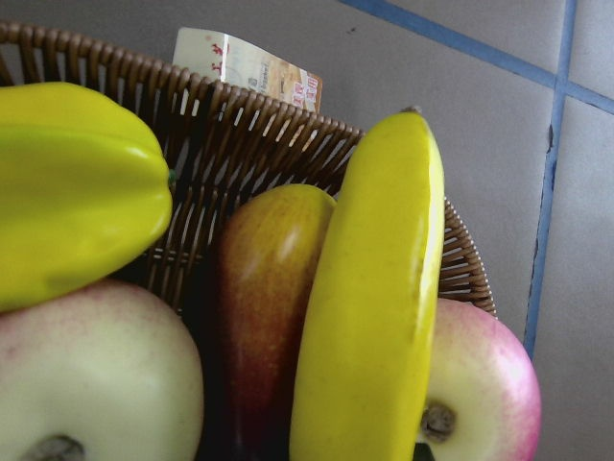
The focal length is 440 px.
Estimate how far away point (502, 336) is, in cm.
16.7
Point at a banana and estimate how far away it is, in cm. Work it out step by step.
Pixel: (361, 381)
Edges: (313, 281), (436, 295)
Apparent span = √((436 − 313)² + (295 − 281)²) = 124 px
Real span ≈ 3.5 cm
Depth = focal length × real span ÷ apparent span = 440 × 3.5 ÷ 124 = 12.4 cm
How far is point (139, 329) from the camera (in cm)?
12.8
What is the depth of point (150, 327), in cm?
13.1
